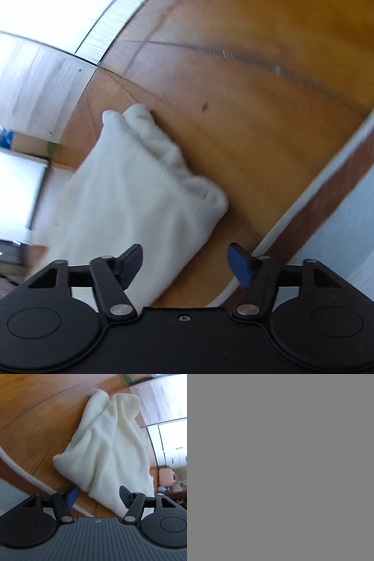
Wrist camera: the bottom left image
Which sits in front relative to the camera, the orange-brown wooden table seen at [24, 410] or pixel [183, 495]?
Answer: the orange-brown wooden table seen at [24, 410]
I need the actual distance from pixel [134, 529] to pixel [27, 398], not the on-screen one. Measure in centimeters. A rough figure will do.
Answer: 16 centimeters
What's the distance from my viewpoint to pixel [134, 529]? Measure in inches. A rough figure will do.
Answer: 2 inches
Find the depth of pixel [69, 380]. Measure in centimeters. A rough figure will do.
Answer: 14 centimeters
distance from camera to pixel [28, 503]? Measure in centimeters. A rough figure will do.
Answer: 8 centimeters
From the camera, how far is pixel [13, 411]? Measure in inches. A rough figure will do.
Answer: 3 inches
